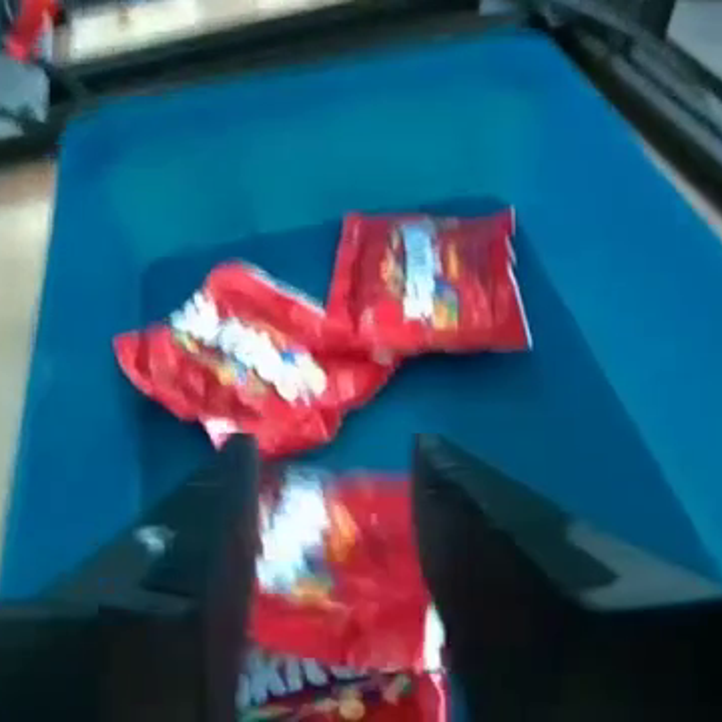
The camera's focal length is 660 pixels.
Q: how far are the fingertips from the red candy at (331, 572) in mm? A rough figure will do. -> 75 millimeters
I'm aiming for the blue tray at (612, 301): left or right from here? -> right
How far must you still advance to be level with the blue tray at (612, 301) in mm? A rough figure will do. -> 115 millimeters
